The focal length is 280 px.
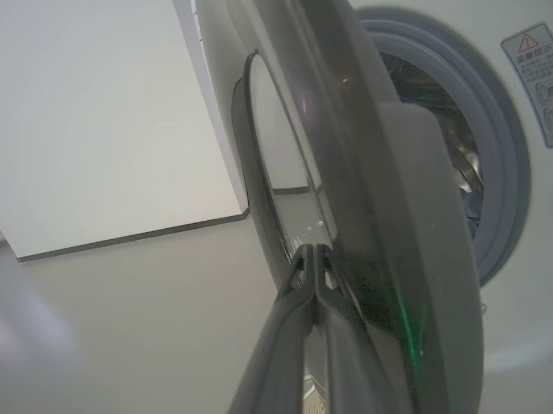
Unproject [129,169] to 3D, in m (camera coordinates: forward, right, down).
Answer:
(1.875, -0.913, -0.231)

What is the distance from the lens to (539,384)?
230 millimetres

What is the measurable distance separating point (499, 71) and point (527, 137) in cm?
5.4

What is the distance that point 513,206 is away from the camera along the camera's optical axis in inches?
8.66

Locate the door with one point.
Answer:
[398, 230]

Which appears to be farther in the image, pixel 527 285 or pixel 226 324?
pixel 226 324

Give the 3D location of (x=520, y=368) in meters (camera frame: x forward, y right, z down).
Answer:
(0.243, 0.243, 0.161)

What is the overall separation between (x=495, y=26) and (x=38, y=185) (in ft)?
7.926

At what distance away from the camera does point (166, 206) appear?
192.6cm

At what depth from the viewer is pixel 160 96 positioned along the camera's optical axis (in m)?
1.693

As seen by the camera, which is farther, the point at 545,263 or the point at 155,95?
the point at 155,95

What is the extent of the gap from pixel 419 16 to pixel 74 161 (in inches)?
86.33

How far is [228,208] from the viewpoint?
184.4 cm

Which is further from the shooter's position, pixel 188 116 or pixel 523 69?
pixel 188 116

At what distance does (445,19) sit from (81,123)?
200.1cm

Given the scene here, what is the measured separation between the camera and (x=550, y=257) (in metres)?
0.207

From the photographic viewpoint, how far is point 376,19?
0.261 meters

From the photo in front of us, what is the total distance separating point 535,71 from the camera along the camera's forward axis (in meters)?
0.179
